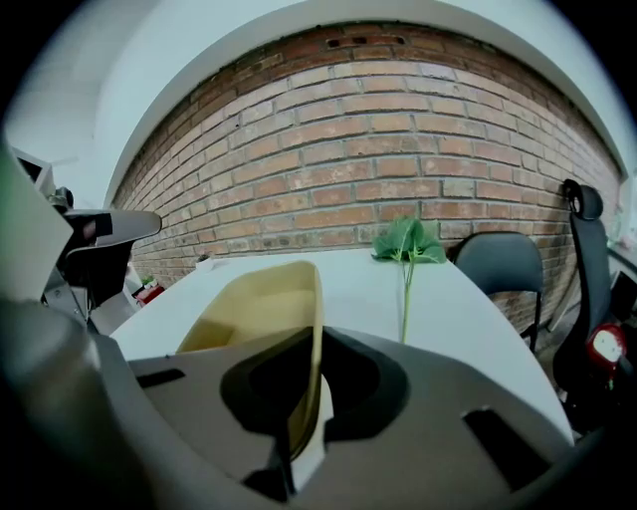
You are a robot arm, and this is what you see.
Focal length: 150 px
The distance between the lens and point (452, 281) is twenty-two centimetres.
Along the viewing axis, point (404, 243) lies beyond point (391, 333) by eleven centimetres.
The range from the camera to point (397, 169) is thirty-two centimetres.
